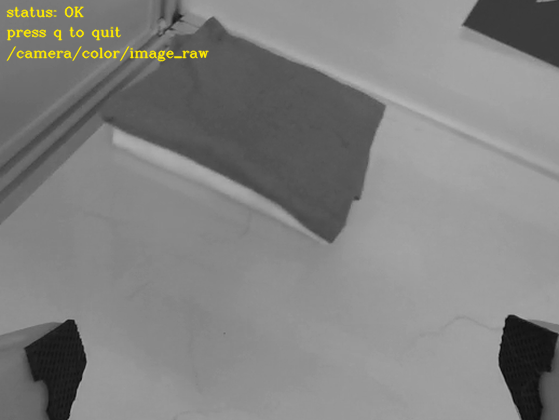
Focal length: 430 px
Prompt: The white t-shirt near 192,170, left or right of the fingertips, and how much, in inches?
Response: left by 3.5 inches

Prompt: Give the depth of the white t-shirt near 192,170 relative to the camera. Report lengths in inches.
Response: roughly 15.8 inches

